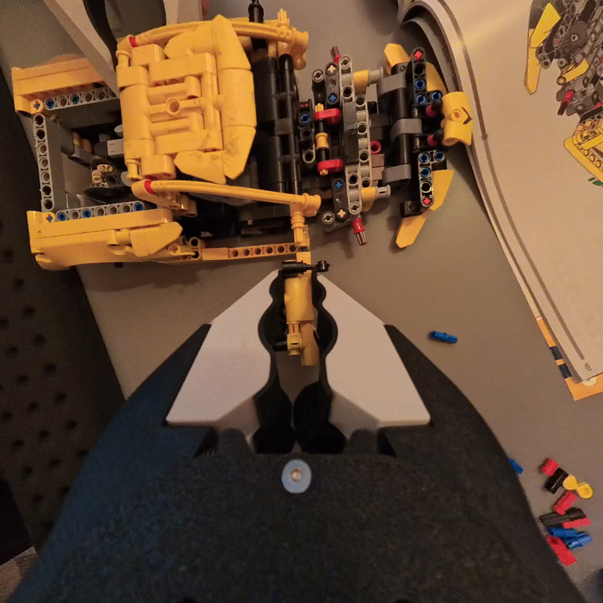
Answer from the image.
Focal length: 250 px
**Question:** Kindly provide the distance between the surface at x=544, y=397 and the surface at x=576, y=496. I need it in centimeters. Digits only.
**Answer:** 6.5

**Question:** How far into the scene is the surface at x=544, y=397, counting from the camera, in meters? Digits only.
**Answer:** 0.161

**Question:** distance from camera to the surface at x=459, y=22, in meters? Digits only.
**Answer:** 0.132

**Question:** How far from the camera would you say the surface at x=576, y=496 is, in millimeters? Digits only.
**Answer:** 160

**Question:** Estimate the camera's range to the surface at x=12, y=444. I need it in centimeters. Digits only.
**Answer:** 18.4

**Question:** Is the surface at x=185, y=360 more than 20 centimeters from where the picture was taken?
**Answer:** No

